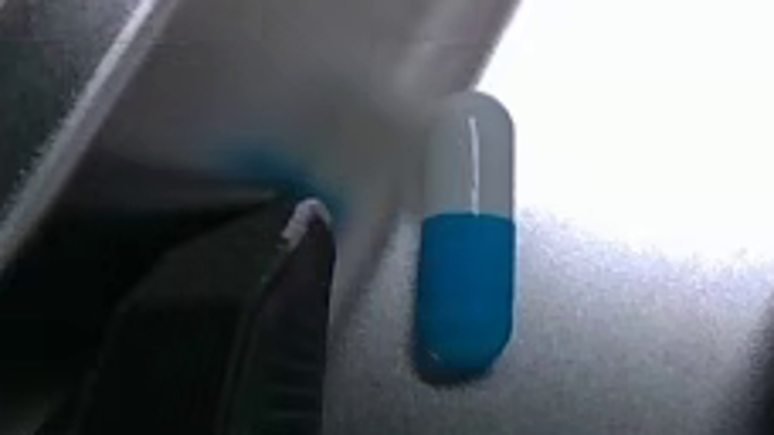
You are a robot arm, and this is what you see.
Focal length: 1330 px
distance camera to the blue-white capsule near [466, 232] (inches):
4.0
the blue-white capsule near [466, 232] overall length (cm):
2.2
